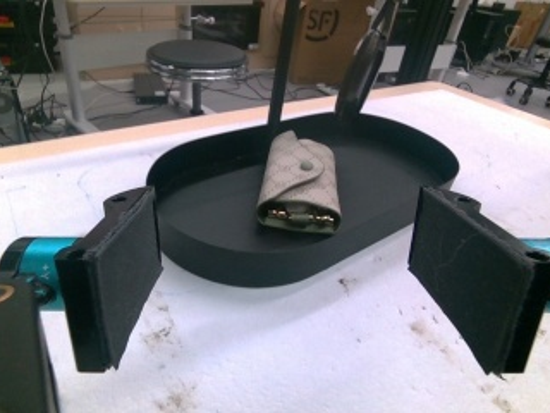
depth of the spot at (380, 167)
about 38.9 centimeters
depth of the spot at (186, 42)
about 123.9 centimeters
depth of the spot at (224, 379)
about 18.3 centimeters
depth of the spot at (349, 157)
about 40.0 centimeters
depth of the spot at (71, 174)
about 31.1 centimeters
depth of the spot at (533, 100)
about 305.1 centimeters
